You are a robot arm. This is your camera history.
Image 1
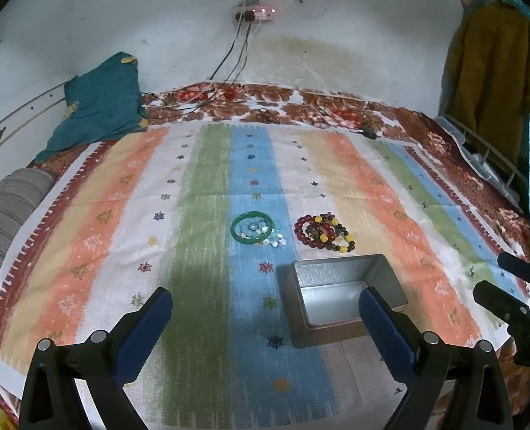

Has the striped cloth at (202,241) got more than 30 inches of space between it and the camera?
no
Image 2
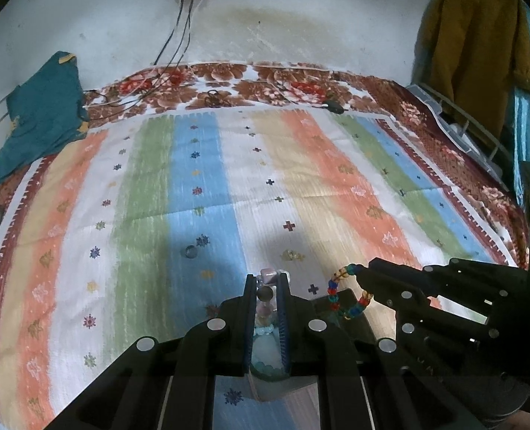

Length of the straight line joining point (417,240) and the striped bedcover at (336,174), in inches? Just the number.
9.0
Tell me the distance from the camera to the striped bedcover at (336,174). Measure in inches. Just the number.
19.1
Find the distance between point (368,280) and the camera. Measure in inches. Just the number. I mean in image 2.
5.6
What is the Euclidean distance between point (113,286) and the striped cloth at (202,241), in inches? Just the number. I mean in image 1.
6.5
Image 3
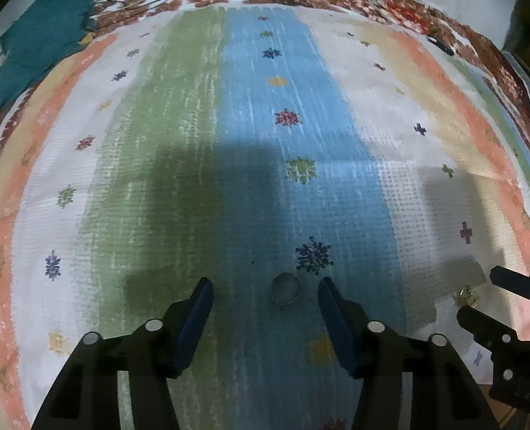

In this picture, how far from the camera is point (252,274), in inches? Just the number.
4.9
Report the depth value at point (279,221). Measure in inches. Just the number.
5.4
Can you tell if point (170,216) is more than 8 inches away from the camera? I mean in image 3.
no
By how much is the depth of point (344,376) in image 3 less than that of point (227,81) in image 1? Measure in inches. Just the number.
32.4
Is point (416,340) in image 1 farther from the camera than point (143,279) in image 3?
no
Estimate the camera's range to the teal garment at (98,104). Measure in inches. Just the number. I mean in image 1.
25.4
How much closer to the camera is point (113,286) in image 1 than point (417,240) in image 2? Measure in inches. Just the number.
4.5
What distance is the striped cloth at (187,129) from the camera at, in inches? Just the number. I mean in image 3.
6.5
